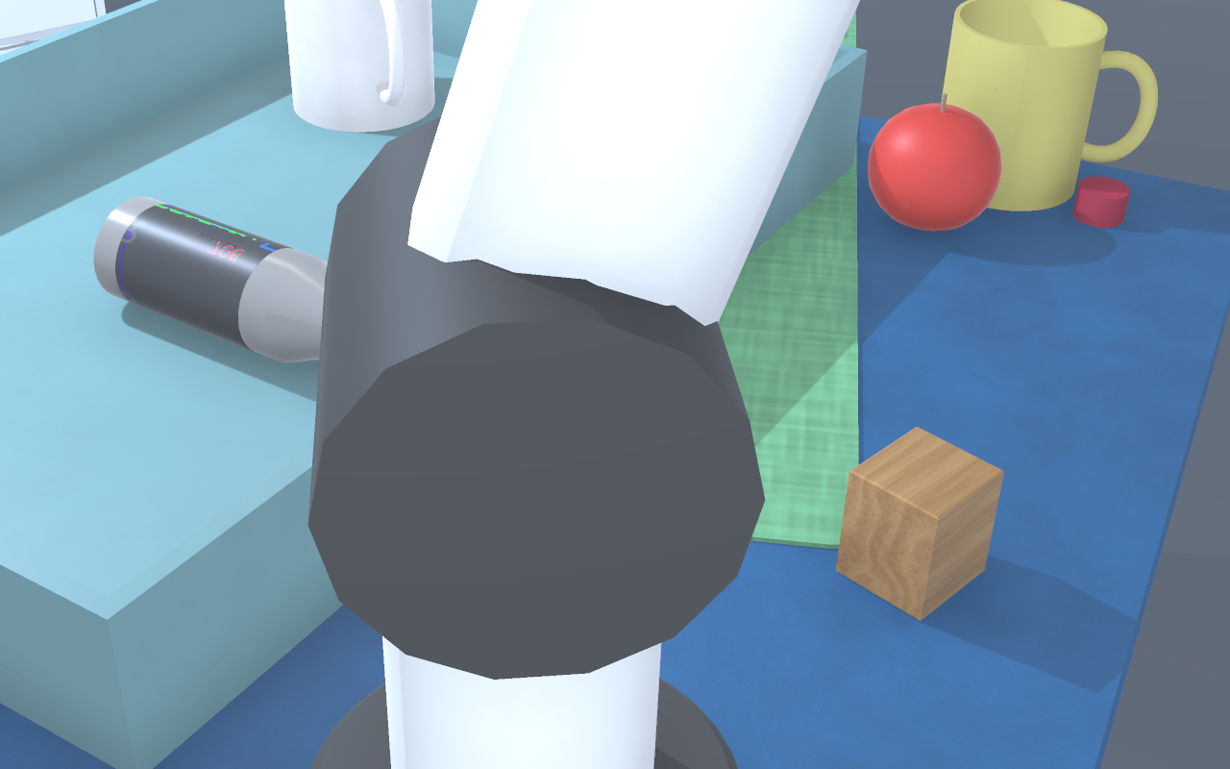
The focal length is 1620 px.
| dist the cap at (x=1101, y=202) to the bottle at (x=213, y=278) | 50.3 centimeters |
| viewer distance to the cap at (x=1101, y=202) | 93.5 centimeters |
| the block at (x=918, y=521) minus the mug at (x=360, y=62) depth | -35.6 centimeters |
